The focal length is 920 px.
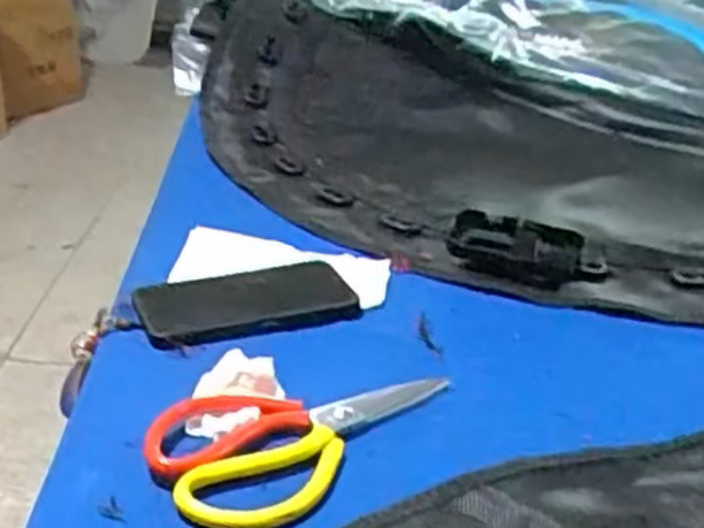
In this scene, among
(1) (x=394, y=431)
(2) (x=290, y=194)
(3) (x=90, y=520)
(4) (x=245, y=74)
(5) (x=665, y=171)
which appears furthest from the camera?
(4) (x=245, y=74)

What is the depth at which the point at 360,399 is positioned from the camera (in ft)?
1.962

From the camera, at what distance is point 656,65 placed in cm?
131.2

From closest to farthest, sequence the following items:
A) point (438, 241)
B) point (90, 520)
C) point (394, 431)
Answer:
point (90, 520)
point (394, 431)
point (438, 241)

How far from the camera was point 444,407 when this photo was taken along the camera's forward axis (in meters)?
0.620

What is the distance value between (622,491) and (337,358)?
8.29 inches

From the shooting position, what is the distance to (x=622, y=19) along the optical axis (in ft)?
4.783

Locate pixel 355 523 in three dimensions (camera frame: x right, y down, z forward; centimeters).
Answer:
(0.2, 14.4, 51.2)

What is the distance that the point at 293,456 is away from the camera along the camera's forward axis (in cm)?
54.8

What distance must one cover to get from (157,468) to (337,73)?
730 millimetres

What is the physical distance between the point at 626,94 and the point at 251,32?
49.0cm

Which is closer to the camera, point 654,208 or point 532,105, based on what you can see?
point 654,208

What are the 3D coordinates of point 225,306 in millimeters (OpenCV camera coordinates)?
(-97, 33, 694)

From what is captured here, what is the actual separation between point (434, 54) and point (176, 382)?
0.715 m

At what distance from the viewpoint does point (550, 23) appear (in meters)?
1.448

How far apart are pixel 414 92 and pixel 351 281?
0.482 meters

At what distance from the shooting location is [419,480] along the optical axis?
558 millimetres

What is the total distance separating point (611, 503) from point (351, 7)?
0.850 meters

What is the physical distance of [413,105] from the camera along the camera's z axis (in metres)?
1.177

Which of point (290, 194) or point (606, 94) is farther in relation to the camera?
point (606, 94)

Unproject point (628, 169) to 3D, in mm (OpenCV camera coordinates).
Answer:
(294, -100, 1041)

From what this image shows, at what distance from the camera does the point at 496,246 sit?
0.816 metres

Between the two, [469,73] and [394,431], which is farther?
[469,73]
